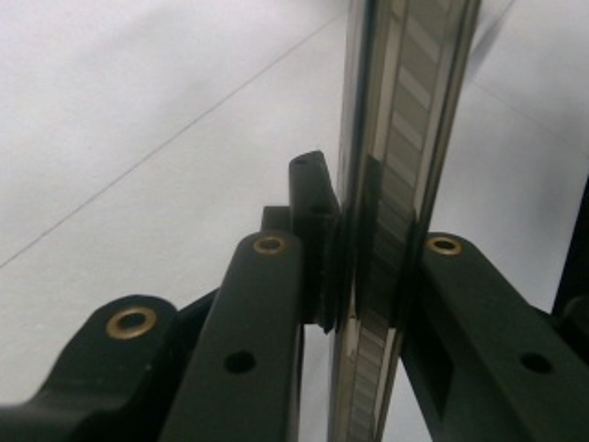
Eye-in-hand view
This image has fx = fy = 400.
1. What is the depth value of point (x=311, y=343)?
16 cm
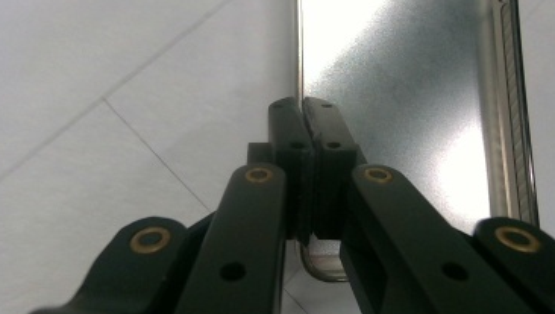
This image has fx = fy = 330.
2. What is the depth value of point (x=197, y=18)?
13 cm
